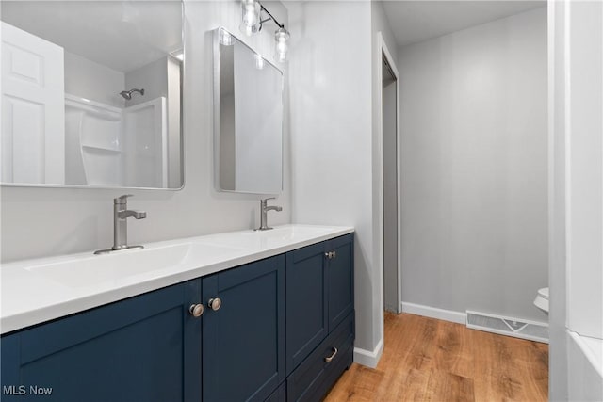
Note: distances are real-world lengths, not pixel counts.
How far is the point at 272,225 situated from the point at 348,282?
0.61 m

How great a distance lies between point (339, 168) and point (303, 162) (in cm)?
29

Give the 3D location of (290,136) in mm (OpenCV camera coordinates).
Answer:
(-80, -481, 2135)

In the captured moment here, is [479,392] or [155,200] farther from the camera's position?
[479,392]

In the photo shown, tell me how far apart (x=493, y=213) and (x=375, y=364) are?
60.0 inches

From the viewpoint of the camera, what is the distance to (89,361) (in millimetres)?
558

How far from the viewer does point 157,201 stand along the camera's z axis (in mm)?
1226

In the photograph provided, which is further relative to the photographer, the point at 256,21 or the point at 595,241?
the point at 256,21

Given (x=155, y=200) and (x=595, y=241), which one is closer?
(x=595, y=241)

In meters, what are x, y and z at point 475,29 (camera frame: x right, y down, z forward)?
(1.44, -1.42, 2.39)

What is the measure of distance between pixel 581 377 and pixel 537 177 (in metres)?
2.05

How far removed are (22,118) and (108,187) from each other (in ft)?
0.99

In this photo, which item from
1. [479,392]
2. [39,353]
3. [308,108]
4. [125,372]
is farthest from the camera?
[308,108]

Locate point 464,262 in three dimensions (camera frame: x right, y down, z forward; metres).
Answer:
(1.39, 0.52, 2.45)

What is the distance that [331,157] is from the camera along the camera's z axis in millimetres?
1968

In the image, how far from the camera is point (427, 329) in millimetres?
2336

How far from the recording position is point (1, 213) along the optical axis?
2.64ft

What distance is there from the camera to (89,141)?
1009mm

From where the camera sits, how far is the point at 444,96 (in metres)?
2.52

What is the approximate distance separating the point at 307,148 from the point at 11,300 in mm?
1744

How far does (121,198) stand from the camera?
103cm

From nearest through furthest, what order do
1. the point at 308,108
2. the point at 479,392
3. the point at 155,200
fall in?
the point at 155,200
the point at 479,392
the point at 308,108

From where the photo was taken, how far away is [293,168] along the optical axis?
2131mm
